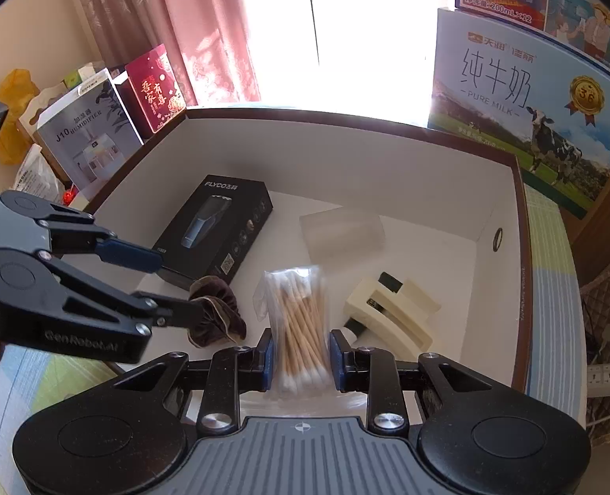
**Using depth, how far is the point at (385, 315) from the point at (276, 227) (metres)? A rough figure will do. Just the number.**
0.16

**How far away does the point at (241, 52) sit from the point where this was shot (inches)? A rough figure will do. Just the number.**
46

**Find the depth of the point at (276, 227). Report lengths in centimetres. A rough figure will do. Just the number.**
32

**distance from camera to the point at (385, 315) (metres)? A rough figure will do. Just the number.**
0.21

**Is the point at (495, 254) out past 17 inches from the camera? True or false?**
False.

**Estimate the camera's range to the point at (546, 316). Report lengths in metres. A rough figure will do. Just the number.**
0.21

